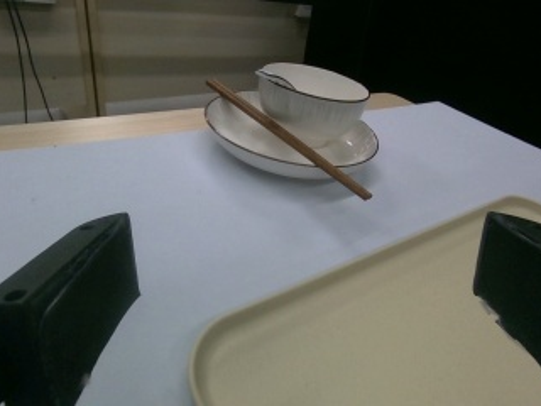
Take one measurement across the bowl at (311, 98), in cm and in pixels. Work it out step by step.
Real span ≈ 10.0 cm
Edge pixels: (259, 85), (356, 122)
Span in pixels = √((356 − 259)² + (122 − 85)²) = 104 px
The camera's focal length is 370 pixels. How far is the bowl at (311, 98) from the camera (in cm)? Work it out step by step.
Distance = focal length × real span / span in pixels = 370 × 10.0 / 104 = 35.6 cm
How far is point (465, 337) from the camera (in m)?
0.226
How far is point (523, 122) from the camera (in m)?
0.961
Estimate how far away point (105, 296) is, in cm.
7.7
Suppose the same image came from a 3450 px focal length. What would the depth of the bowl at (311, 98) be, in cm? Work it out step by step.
Distance = focal length × real span / span in pixels = 3450 × 10.0 / 104 = 331.7 cm
